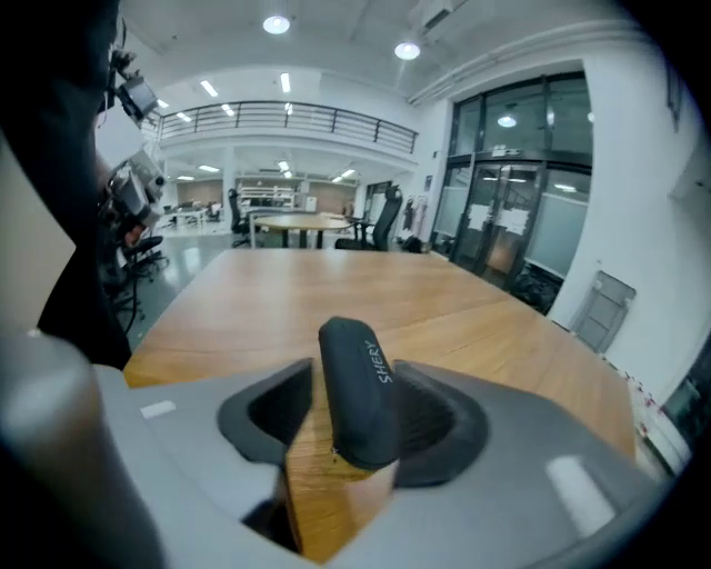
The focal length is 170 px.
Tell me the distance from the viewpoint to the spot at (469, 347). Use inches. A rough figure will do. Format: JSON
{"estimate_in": 9}
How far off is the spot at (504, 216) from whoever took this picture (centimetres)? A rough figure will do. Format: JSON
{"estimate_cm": 235}
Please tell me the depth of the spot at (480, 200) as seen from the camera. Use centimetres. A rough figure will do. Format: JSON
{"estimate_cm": 279}
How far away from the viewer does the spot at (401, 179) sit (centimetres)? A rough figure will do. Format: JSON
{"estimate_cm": 476}
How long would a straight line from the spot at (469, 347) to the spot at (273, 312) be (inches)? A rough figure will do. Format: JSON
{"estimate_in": 13}
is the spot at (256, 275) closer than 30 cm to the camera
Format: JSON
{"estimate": false}
